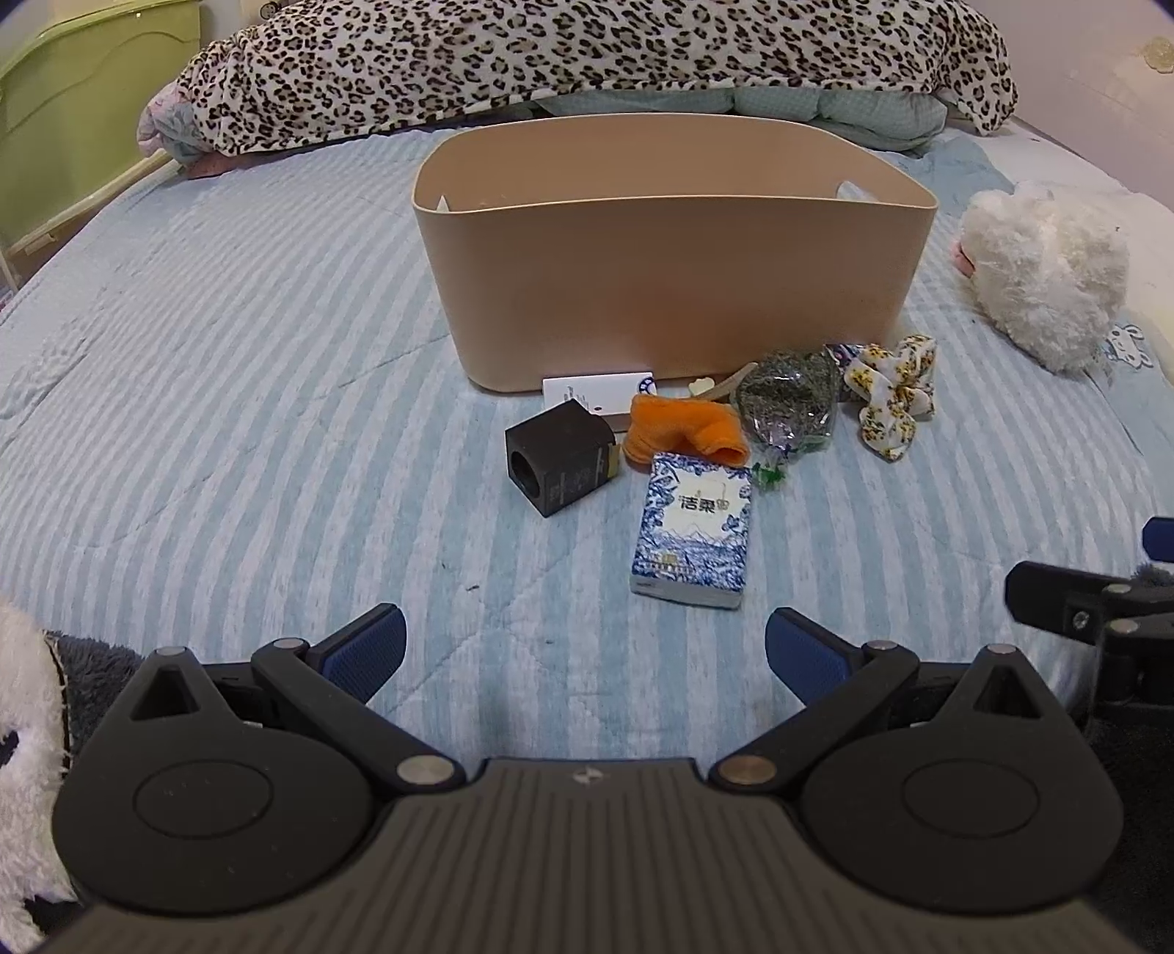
Moving a pointer leftward across the image, is the white plush toy reached after the blue-and-white tissue pack?
Answer: No
Suppose the image were accidentally flipped horizontally. Would the blue-and-white tissue pack then show up to the left or right of the floral scrunchie?
Answer: Right
Viewing this image upside down (turned, not mirrored), which side of the floral scrunchie is the white card near (599, 386) on, left or right?
Answer: Right
Would the centre of the photo get closer to the white plush toy if the white plush toy were nudged slightly rightward?
Answer: No
